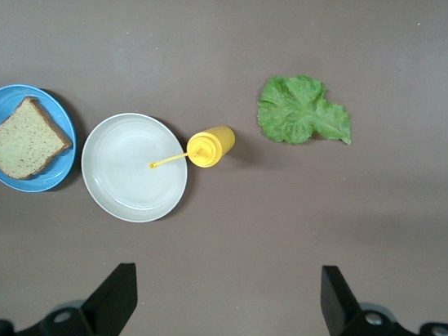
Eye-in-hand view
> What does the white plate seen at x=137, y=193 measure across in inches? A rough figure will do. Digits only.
8
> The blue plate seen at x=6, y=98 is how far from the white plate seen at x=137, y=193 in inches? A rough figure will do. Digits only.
12
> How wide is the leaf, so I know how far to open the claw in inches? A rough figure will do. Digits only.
6
